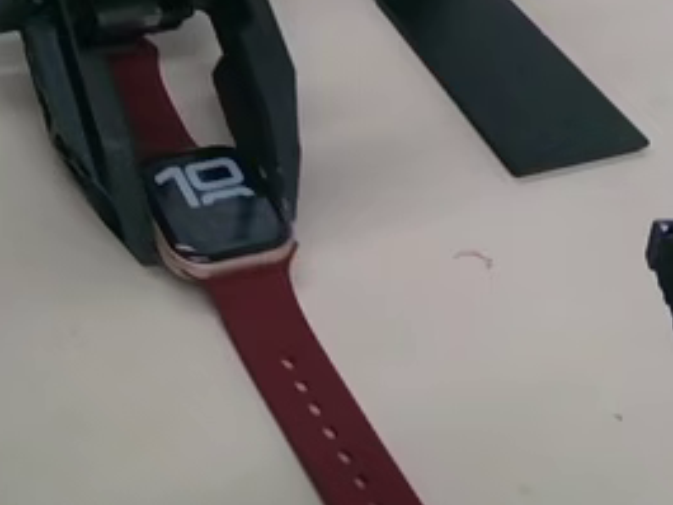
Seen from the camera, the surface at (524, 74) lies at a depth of 35 cm.
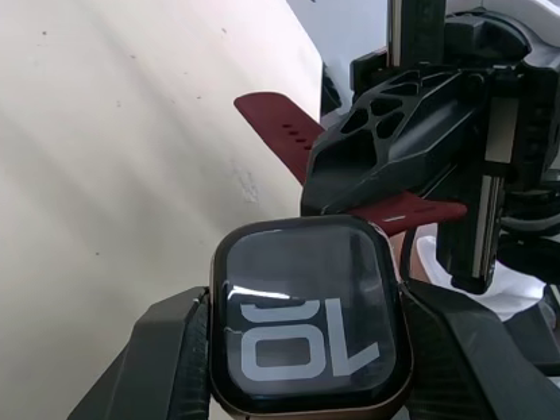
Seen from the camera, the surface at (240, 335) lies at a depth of 9 cm.
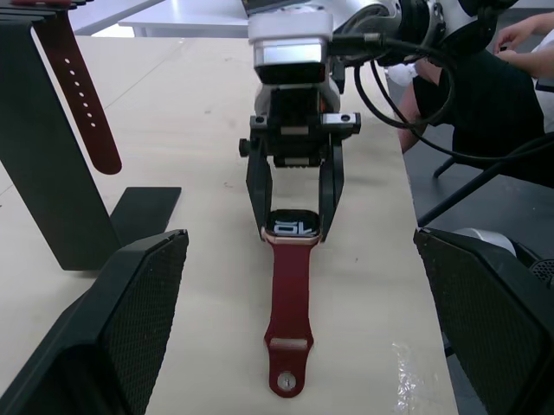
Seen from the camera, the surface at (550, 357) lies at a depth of 6 cm.
